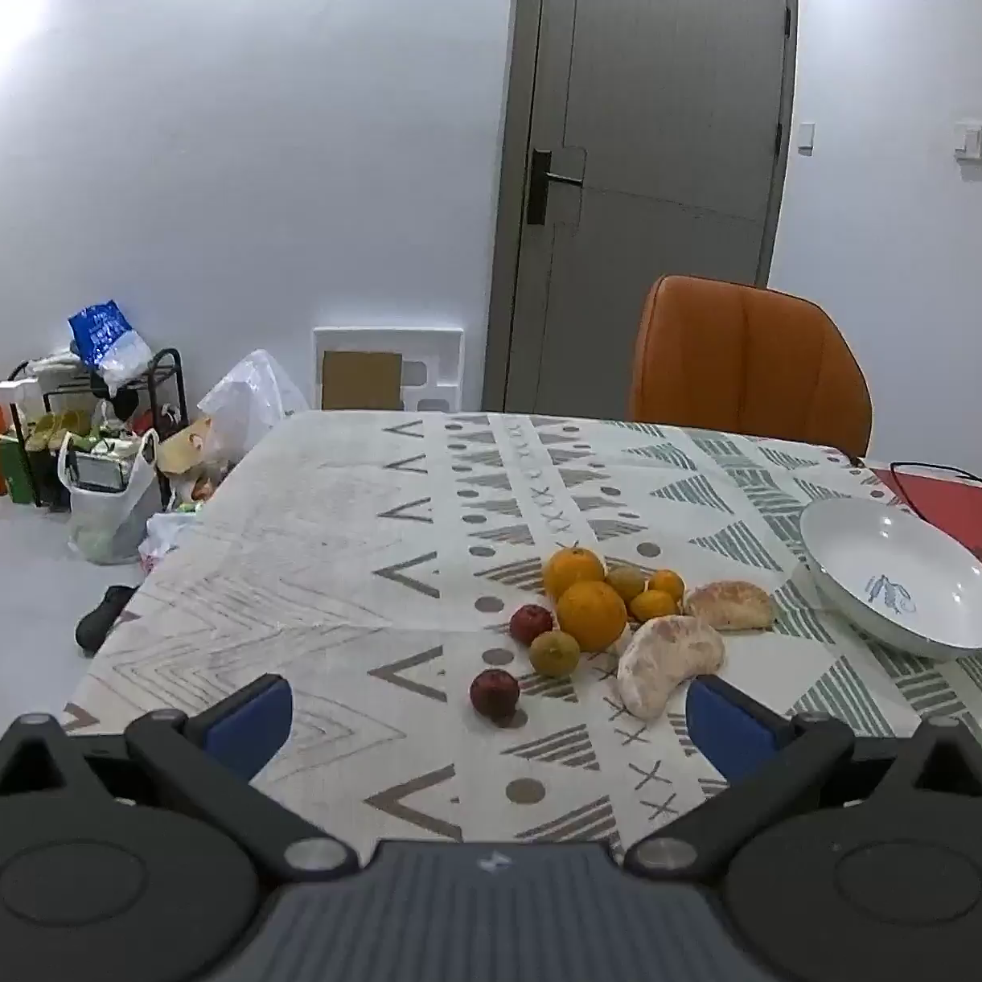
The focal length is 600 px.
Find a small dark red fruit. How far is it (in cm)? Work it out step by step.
Location: (496, 691)
Edge pixels: (472, 682), (516, 705)
Apparent span = √((516 − 472)² + (705 − 682)²) = 50 px
True span ≈ 2.6 cm
Distance from the camera = focal length × true span / apparent span = 600 × 2.6 / 50 = 31.2 cm
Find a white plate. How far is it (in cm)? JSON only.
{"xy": [902, 578], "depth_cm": 44.0}
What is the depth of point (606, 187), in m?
1.556
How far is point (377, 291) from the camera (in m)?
1.698
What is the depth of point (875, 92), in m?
0.981
